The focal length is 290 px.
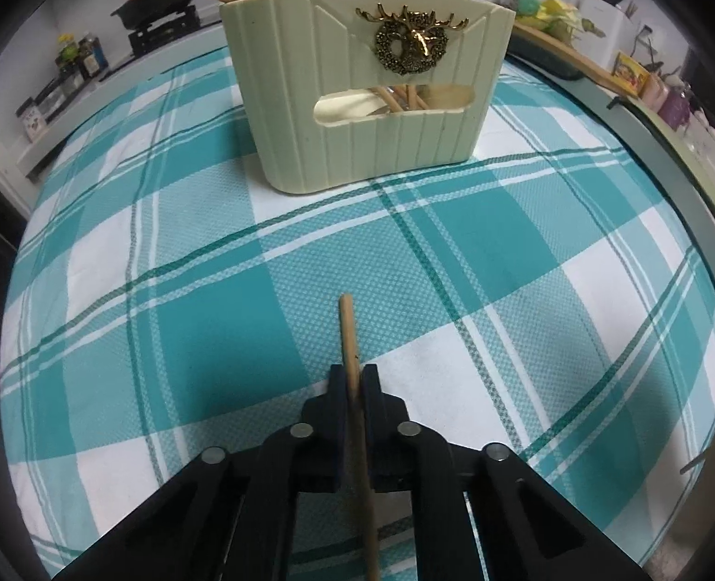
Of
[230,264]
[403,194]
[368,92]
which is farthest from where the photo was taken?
[368,92]

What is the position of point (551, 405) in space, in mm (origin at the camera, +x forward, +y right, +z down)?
(114, 100, 58)

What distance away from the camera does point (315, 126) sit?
126 mm

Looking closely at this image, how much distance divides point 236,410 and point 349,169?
144 mm

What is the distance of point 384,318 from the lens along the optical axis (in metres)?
0.13

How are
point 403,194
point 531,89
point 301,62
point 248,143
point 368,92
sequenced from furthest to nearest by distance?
point 531,89
point 368,92
point 248,143
point 403,194
point 301,62

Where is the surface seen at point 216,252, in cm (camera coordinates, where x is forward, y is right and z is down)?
(15.0, -8.1, -2.3)

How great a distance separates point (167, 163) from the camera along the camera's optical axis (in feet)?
0.63

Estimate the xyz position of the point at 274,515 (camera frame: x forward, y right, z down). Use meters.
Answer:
(0.046, -0.018, 0.049)

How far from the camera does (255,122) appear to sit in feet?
0.41

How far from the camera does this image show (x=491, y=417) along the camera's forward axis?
11.2cm

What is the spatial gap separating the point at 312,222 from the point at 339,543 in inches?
6.50

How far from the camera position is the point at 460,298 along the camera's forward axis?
0.457 feet

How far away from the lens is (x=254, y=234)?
6.11 inches

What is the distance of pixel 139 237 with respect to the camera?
157mm

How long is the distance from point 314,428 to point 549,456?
0.12m

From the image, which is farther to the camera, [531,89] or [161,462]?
[531,89]

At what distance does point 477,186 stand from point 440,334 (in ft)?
0.36

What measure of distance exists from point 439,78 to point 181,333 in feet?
0.63

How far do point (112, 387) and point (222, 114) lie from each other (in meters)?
0.26

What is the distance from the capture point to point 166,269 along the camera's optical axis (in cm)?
14.6

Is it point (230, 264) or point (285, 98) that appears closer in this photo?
point (285, 98)

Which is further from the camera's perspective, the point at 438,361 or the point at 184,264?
the point at 184,264
